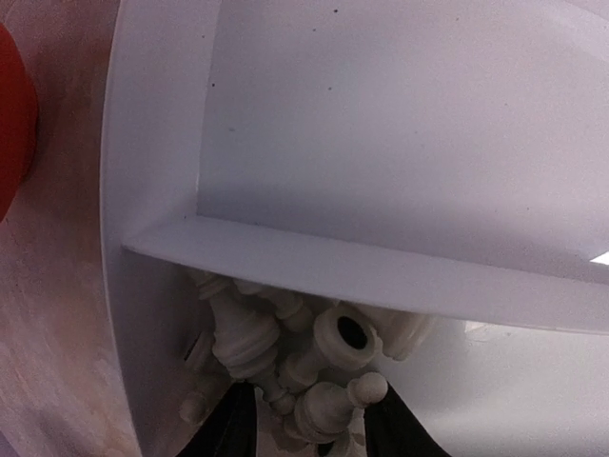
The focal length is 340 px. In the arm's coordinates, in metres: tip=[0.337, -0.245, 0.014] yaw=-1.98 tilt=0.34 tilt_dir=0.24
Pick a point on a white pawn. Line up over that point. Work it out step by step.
White pawn: pixel (322, 416)
Going straight down, the gripper lands at: (309, 395)
Error right in the picture: about 0.006 m
Error up in the picture: about 0.005 m (measured parallel to the ground, though from here the point appears below the landing spot)
Picture right, in the arm's axes = (cos(yaw), sin(yaw)) = (cos(-1.98), sin(-1.98)) = (-0.398, -0.917)
Picture up, in the arm's axes = (-sin(yaw), cos(yaw)) = (0.917, -0.398)
Move = error right * picture right + error up * picture up = 0.006 * (-0.398, -0.917) + 0.005 * (0.917, -0.398) = (0.002, -0.007) m
Target = tip + move = (0.337, -0.245) + (0.002, -0.007) = (0.339, -0.252) m
Length of the move = sqrt(0.002^2 + (-0.007)^2) = 0.007 m
Lined up to begin with (within 0.02 m)? 0.007 < 0.02, so yes
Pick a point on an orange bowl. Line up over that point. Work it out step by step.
Orange bowl: pixel (20, 154)
Going straight down, the gripper lands at: (309, 395)
Error right in the picture: about -0.104 m
Error up in the picture: about 0.080 m
Picture right, in the arm's axes = (cos(yaw), sin(yaw)) = (cos(-1.98), sin(-1.98)) = (-0.398, -0.917)
Picture up, in the arm's axes = (-sin(yaw), cos(yaw)) = (0.917, -0.398)
Move = error right * picture right + error up * picture up = -0.104 * (-0.398, -0.917) + 0.080 * (0.917, -0.398) = (0.115, 0.064) m
Target = tip + move = (0.337, -0.245) + (0.115, 0.064) = (0.452, -0.181) m
Length of the move = sqrt(0.115^2 + 0.064^2) = 0.132 m
Lined up to begin with (within 0.02 m)? 0.132 >= 0.02, so no
